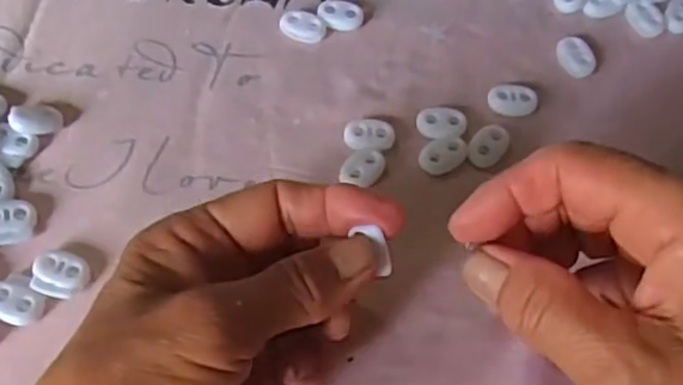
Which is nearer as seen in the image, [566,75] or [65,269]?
[65,269]

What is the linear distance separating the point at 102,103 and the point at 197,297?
0.539 ft

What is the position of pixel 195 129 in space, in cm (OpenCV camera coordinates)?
(-6.6, -2.8, 32.8)

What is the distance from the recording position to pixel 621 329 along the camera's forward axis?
0.206 meters

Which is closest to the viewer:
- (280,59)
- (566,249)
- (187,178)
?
(566,249)

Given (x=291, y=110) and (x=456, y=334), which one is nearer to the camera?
(x=456, y=334)

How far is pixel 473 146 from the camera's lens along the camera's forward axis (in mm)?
328

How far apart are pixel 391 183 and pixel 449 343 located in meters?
0.075

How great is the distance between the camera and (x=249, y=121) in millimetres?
332

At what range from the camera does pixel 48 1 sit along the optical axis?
361 millimetres

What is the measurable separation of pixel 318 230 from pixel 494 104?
0.139 metres

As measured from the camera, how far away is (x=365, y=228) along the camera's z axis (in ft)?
0.772

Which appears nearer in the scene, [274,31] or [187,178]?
[187,178]

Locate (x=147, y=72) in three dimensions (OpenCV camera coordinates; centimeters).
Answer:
(-9.1, -5.6, 34.2)

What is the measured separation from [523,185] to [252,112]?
146 millimetres

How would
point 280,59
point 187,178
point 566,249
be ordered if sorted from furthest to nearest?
point 280,59 > point 187,178 > point 566,249

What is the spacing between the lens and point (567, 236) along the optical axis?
0.860 feet

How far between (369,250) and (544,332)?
5.8 cm

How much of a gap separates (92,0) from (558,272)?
26.4 centimetres

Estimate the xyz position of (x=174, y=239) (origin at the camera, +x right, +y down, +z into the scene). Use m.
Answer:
(-0.053, 0.015, 0.229)

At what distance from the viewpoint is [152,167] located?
0.318 m

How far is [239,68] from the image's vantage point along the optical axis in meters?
0.347

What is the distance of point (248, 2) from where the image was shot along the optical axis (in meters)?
0.368
